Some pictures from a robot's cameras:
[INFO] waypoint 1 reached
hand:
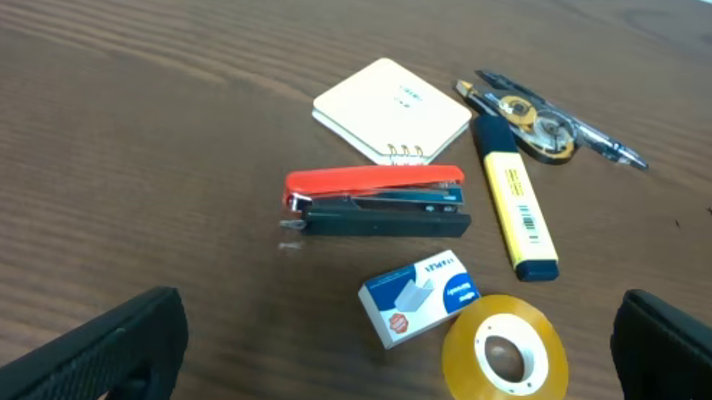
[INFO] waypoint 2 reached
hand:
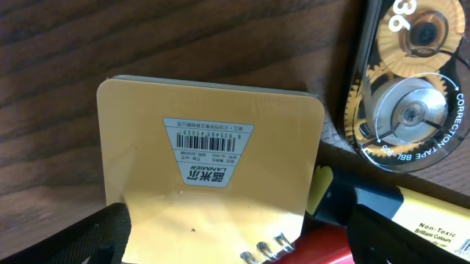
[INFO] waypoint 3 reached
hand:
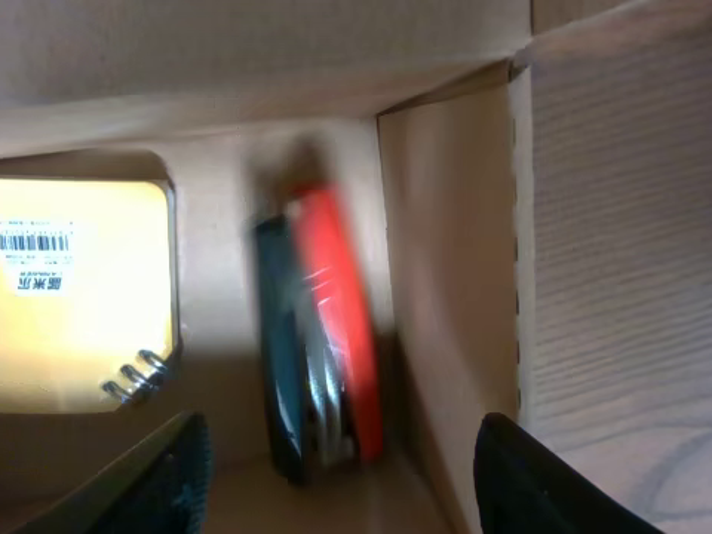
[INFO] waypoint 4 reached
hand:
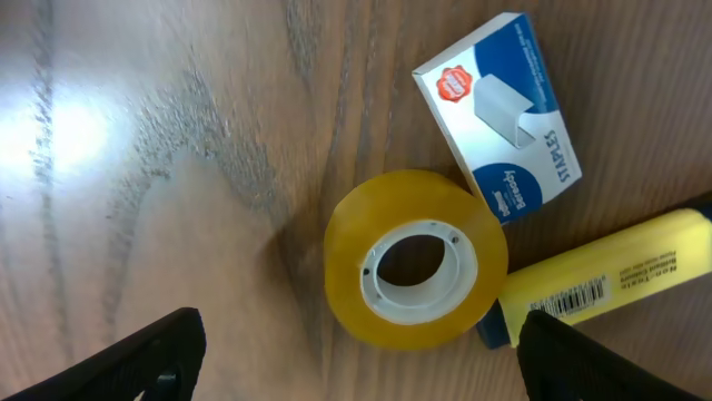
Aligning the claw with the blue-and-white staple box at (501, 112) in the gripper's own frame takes 0.04 metres right and 0.05 metres up.
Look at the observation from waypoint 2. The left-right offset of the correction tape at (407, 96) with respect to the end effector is 0.06 metres right.
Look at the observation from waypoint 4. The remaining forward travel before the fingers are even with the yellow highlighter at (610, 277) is 0.03 metres.
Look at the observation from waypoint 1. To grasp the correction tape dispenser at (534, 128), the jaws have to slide right.
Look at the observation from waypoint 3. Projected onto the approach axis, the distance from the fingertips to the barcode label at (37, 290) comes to 0.06 metres.
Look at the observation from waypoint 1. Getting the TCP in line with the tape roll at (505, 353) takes 0.05 metres right and 0.11 metres down.
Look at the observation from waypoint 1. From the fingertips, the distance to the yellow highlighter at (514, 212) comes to 0.19 metres.
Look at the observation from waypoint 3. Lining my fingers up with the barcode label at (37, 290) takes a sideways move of 0.10 metres left.
